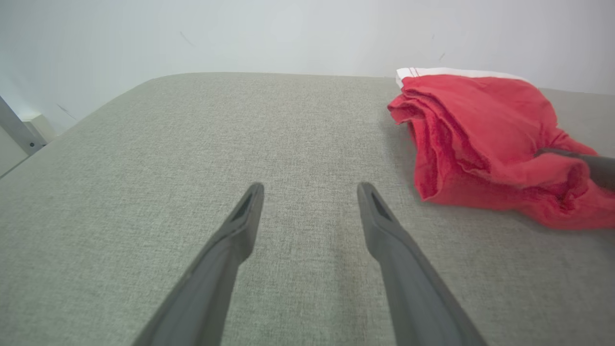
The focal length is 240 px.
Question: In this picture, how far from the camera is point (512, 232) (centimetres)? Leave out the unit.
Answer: 15.7

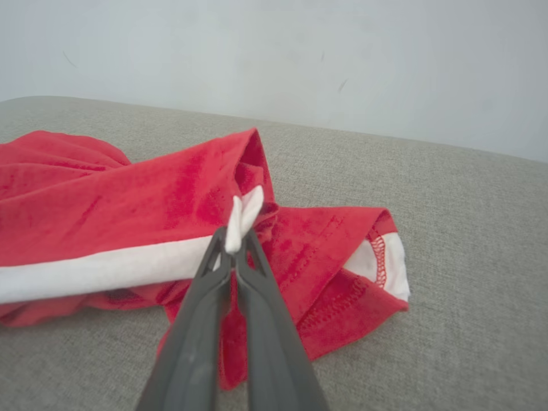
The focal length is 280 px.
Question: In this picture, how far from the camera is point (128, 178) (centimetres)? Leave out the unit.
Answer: 13.0

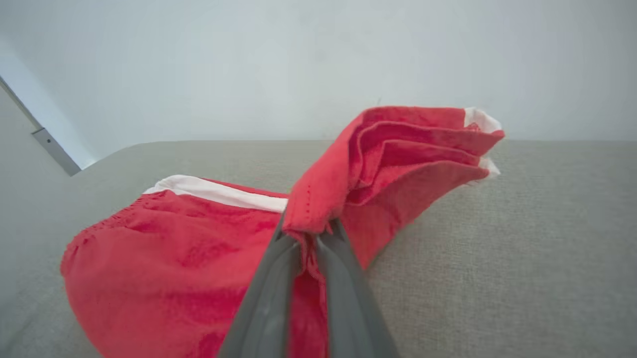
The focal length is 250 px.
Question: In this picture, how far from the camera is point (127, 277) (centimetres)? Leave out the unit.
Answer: 15.6

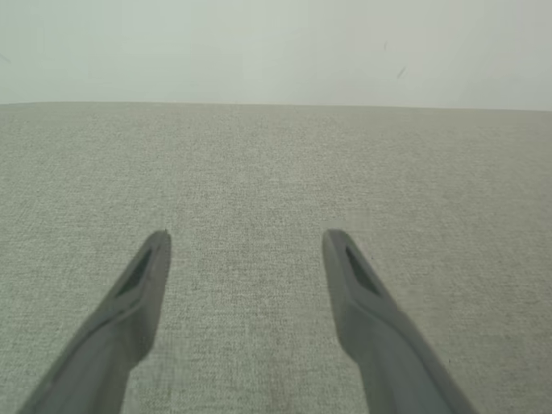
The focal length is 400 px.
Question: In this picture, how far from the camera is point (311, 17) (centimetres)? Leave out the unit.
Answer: 55.9

